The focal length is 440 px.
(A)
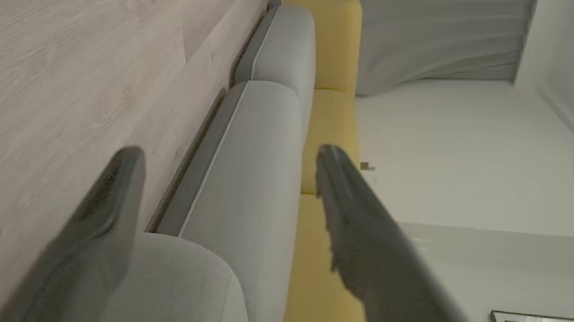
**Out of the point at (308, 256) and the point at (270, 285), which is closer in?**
point at (270, 285)

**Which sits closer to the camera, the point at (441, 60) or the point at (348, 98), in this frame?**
point at (348, 98)

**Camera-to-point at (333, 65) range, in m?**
3.16

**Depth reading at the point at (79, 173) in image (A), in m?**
0.84

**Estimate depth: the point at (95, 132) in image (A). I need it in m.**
0.89

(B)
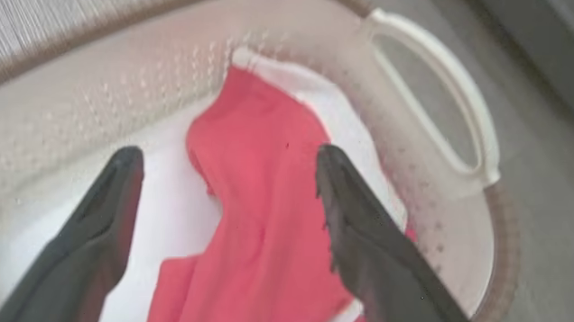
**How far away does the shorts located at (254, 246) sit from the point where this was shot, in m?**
0.25

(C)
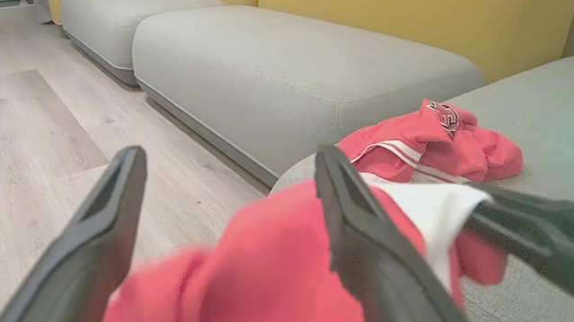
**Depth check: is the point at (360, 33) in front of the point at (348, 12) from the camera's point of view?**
Yes.

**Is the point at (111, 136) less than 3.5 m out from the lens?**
Yes.

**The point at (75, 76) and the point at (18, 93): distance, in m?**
0.28

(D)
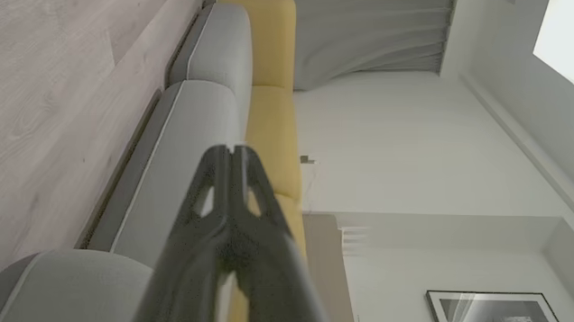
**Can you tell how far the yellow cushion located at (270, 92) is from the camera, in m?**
3.14

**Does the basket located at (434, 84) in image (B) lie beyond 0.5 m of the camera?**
No.

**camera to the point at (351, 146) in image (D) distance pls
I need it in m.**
3.26

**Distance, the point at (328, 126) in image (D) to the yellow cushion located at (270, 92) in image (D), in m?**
0.58

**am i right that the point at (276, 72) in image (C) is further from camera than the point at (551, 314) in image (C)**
Yes.

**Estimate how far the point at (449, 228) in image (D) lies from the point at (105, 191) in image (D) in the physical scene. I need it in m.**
2.16

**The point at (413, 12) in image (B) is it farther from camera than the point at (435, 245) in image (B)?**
Yes.

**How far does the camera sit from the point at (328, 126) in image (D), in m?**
3.46

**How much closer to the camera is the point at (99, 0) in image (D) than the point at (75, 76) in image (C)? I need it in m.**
0.84

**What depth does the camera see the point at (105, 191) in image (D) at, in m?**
1.34

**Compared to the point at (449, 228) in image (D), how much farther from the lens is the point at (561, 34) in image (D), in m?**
0.52

